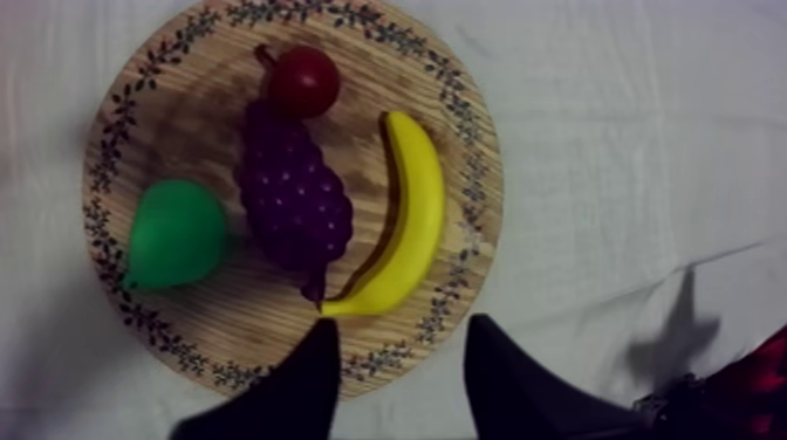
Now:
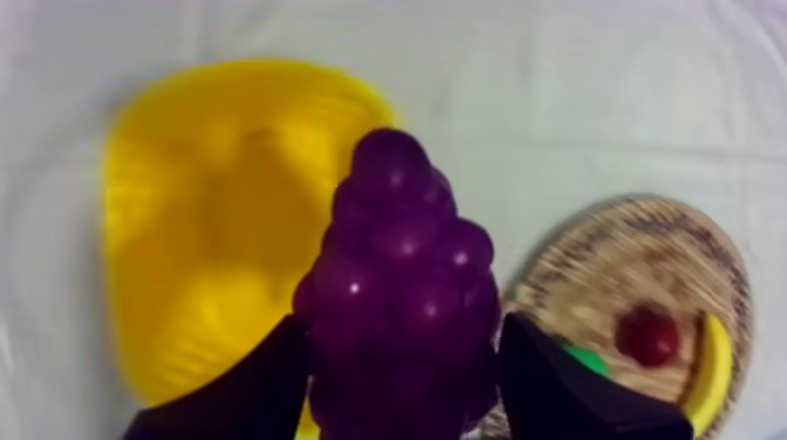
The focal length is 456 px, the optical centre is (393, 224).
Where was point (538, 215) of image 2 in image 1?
[128, 29]
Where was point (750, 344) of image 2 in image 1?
[497, 161]
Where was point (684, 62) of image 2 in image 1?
out of view
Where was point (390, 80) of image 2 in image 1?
out of view
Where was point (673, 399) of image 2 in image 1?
[376, 243]
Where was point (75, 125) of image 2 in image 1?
out of view
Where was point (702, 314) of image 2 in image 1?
[389, 118]
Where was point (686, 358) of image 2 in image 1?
[379, 182]
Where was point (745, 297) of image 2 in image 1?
[466, 94]
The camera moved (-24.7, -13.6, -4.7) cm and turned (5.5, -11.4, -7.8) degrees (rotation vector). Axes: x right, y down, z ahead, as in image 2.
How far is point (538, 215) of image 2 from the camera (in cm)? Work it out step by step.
In image 1: (128, 29)
Lens distortion: too large to triangulate
Depth by eye ≈ 37.6 cm
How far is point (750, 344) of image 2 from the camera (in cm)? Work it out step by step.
In image 1: (497, 161)
Lens distortion: too large to triangulate
Depth by eye ≈ 37.9 cm
